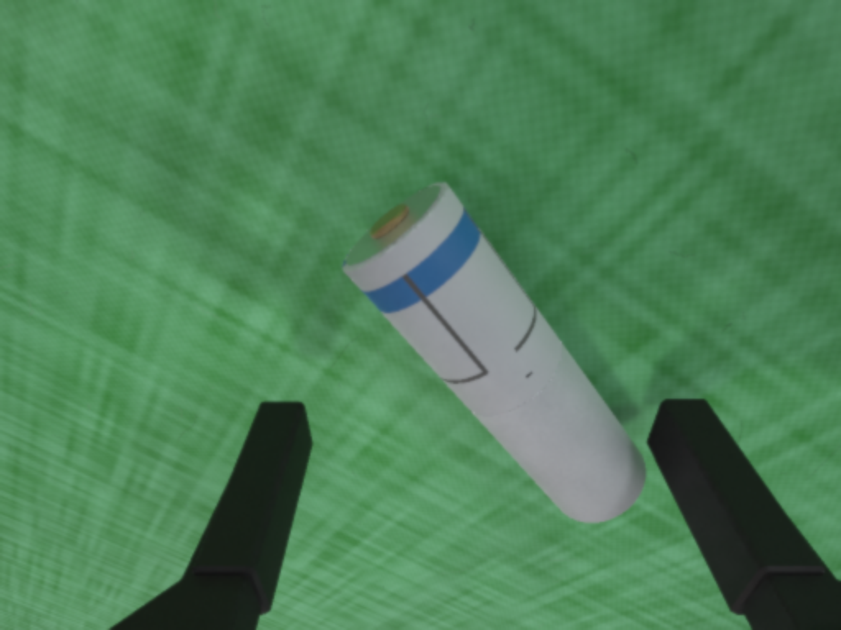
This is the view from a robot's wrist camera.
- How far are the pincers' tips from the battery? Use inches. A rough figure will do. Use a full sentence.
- From the fingertips, the distance to the battery comes to 1 inch.
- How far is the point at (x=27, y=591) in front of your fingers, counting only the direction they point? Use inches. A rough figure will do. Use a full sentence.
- The approach-axis offset between the TCP and the point at (x=27, y=591) is 2 inches.
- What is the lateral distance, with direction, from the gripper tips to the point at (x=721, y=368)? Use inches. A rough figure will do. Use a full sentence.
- To line the gripper up with the point at (x=721, y=368), it needs to move 2 inches to the right.
